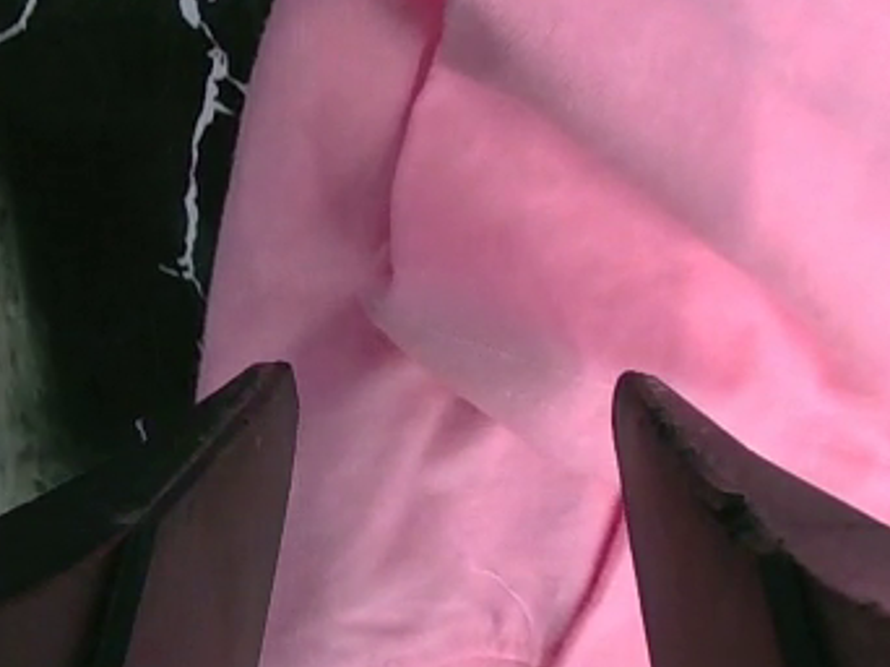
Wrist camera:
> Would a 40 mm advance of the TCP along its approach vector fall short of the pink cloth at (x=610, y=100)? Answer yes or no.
no
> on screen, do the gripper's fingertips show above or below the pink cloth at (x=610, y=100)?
In the image, the gripper's fingertips are below the pink cloth at (x=610, y=100).
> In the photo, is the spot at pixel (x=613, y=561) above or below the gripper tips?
In the photo, the spot at pixel (x=613, y=561) is below the gripper tips.
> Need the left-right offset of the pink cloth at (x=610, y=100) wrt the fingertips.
It comes to 20 mm to the right.
